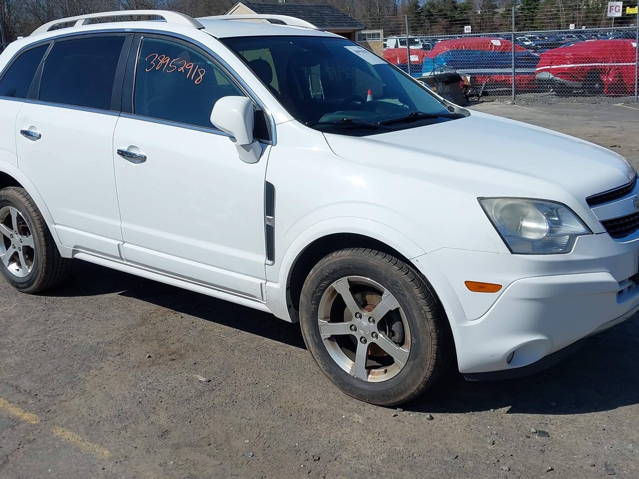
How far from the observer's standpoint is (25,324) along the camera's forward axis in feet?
15.7

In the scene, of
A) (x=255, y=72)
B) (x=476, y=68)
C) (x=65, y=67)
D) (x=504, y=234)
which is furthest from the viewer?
(x=476, y=68)

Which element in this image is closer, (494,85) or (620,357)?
(620,357)

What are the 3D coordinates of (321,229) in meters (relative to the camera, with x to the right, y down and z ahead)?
(0.01, -0.05, 3.57)

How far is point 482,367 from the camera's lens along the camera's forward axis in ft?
10.9

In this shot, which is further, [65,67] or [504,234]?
[65,67]

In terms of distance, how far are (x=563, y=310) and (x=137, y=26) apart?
119 inches

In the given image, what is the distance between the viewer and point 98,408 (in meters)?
3.70

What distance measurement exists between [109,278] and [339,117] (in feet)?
8.83

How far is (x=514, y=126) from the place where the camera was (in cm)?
443

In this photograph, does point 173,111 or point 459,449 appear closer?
point 459,449

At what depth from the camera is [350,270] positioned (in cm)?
354

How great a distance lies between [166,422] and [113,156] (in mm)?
1672

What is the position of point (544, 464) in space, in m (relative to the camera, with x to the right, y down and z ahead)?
(0.97, 0.97, 3.18)

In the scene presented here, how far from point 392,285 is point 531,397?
1.02 metres

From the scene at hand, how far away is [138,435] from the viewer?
3.45 meters

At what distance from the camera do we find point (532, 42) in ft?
94.1

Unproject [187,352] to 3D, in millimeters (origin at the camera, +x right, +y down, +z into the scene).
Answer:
(-785, 669, 4358)

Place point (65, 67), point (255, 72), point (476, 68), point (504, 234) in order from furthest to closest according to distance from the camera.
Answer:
point (476, 68)
point (65, 67)
point (255, 72)
point (504, 234)

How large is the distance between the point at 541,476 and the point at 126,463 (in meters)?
1.78

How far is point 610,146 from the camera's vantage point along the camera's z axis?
1131 cm

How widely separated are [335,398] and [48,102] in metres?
2.78

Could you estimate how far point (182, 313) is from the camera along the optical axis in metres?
4.96
